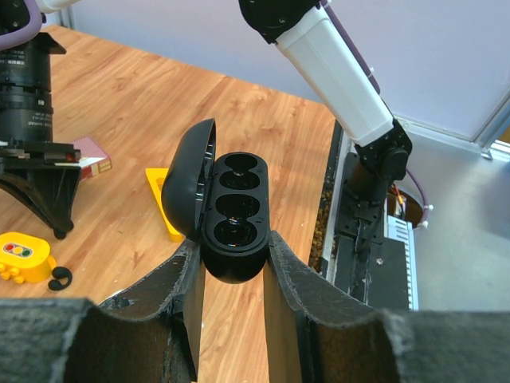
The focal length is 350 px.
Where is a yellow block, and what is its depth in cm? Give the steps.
Pixel: (17, 251)
Opposite edges: (14, 281), (27, 235)
Apparent size = √((27 − 14)² + (281 − 235)²) = 48 px
Physical size ≈ 5.0 cm
Distance from the camera = focal length × physical size / apparent size = 350 × 5.0 / 48 = 36.5 cm
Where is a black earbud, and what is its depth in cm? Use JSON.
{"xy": [62, 273], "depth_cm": 37.8}
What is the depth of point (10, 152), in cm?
31.9
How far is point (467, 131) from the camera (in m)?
0.74
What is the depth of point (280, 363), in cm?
8.7
